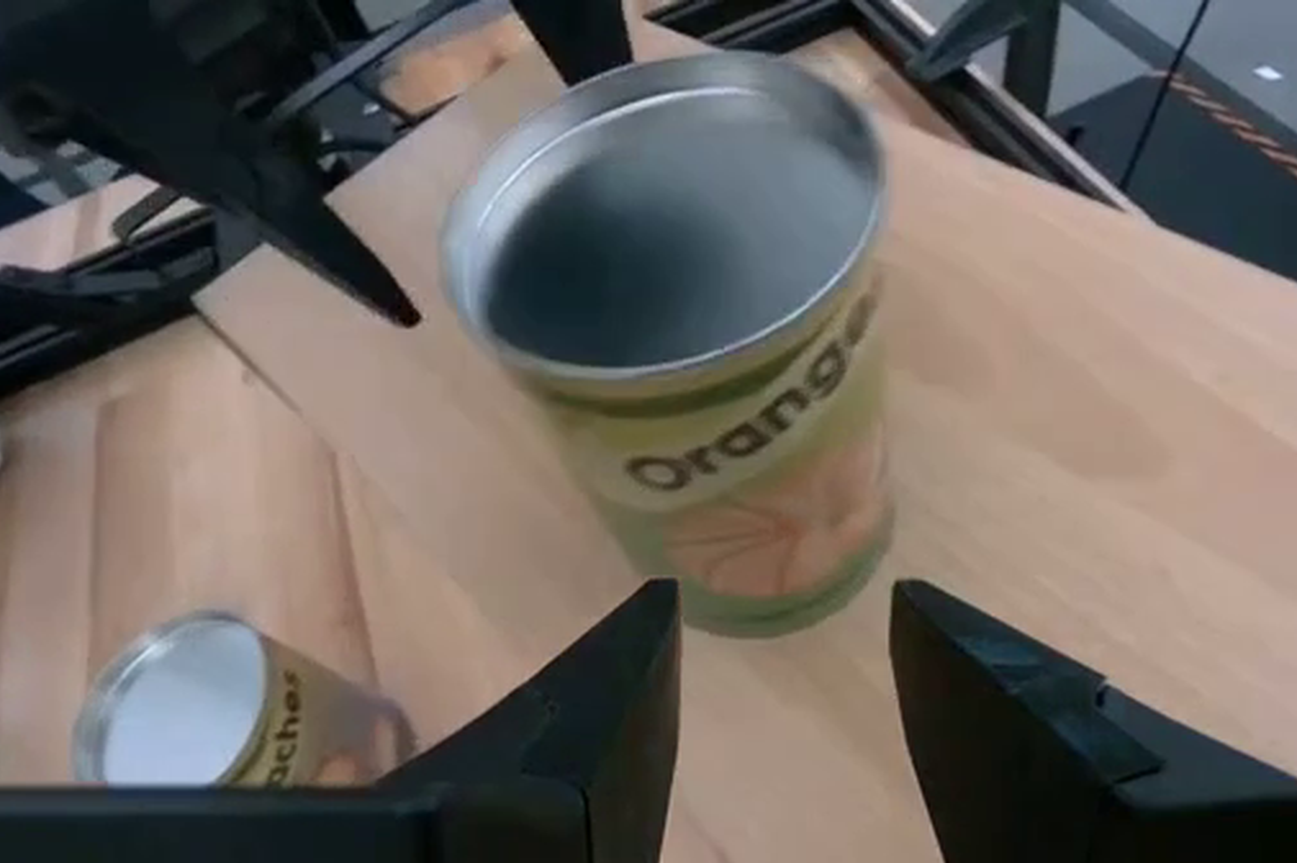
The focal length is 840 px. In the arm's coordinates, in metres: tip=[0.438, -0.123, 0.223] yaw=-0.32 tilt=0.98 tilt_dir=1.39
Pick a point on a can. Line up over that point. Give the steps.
Can: pixel (702, 360)
Where the gripper would land: (845, 766)
Offset right in the image ≈ -0.009 m
Offset up in the image ≈ 0.028 m
Image right, in the arm's axes = (cos(yaw), sin(yaw)) = (cos(-0.32), sin(-0.32)) = (0.949, -0.315)
Image up, in the arm's axes = (-sin(yaw), cos(yaw)) = (0.315, 0.949)
Move = offset right × image right + offset up × image up = -0.009 × (0.949, -0.315) + 0.028 × (0.315, 0.949) = (0.000, 0.029) m
Goal = tip + move = (0.438, -0.123) + (0.000, 0.029) = (0.438, -0.094) m
Length of the move = √(0.000² + 0.029²) = 0.029 m
Lined up already (within 0.02 m)? 0.029 ≥ 0.02, so no
